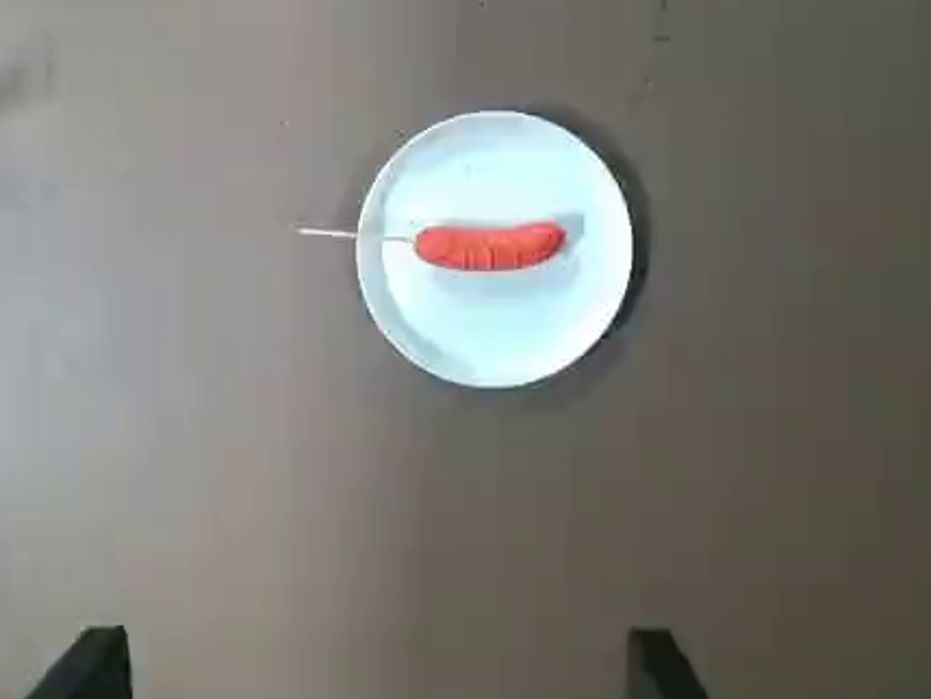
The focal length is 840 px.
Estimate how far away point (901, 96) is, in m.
0.55
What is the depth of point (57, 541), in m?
0.63
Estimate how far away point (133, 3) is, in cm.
55.7
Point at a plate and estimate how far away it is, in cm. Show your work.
Position in the image: (487, 166)
Edge pixels: (397, 347), (593, 150)
Size in the image = √((593 − 397)² + (347 − 150)²) = 278 px
Physical size ≈ 18.5 cm
Distance = focal length × physical size ÷ size in the image = 840 × 18.5 ÷ 278 = 55.9 cm
